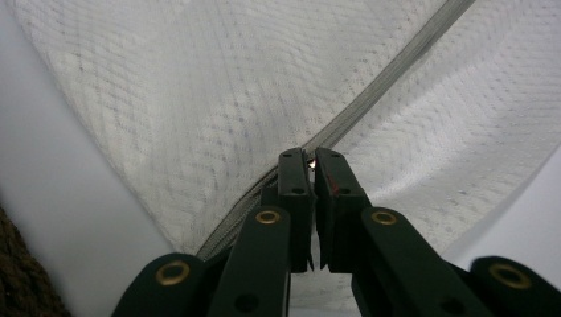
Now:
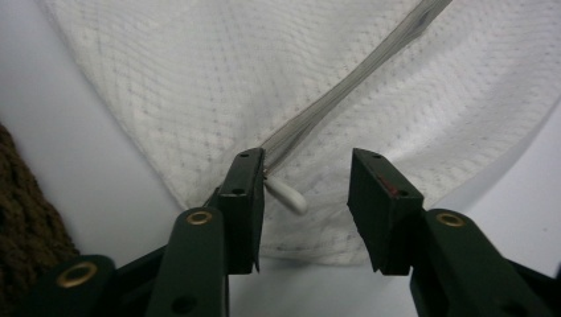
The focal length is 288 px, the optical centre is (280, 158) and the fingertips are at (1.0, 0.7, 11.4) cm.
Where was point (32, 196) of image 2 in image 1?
[13, 255]
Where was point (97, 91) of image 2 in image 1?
[81, 122]
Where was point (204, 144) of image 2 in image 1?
[198, 182]
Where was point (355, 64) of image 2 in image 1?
[361, 86]
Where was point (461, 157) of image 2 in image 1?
[469, 193]
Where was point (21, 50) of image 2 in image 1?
out of view
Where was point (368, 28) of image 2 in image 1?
[375, 47]
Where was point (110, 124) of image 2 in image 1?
[99, 161]
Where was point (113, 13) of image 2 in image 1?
[95, 33]
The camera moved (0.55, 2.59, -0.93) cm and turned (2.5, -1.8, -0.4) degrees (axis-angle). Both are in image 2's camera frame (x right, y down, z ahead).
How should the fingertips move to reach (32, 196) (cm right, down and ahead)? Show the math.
Match in image 1: (13, 255)
Lens distortion: small
With the camera's turn undone = (13, 255) rotated by (-2.5, 1.8, 0.4) degrees = (25, 264)
Parallax in y = 264 − 196 = 68 px
Pixels from centre = 264 − 158 = 106 px
Depth = (focal length × move down − pixels from centre × move ahead) ÷ parallax = (288 × 2.59 − 106 × (-0.93)) ÷ 68 = (745.92 − (-98.58)) ÷ 68 = 844.5 ÷ 68 = 12.4 cm
Right of the camera = (x − centre x) × depth ÷ focal length = (32 − 280) × 12.4 ÷ 288 = -10.7 cm
Down from the camera = (y − centre y) × depth ÷ focal length = (196 − 158) × 12.4 ÷ 288 = 1.6 cm
Offset = (right, down, depth) − fingertips = (-10.7, 1.6, 12.4) − (1.0, 0.7, 11.4) = (-11.7, 0.9, 1.0) cm
Would the fingertips close on that exact spot? no
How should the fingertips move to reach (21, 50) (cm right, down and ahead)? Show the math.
Match in image 1: out of view, so can't triangulate
Depth ≈ 16.4 cm
Right of the camera ≈ -14.9 cm
Down from the camera ≈ -6.2 cm
Offset = (right, down, depth) − fingertips = (-14.9, -6.2, 16.4) − (1.0, 0.7, 11.4) = (-15.9, -6.9, 5.0) cm
Would the fingertips close on that exact spot? no
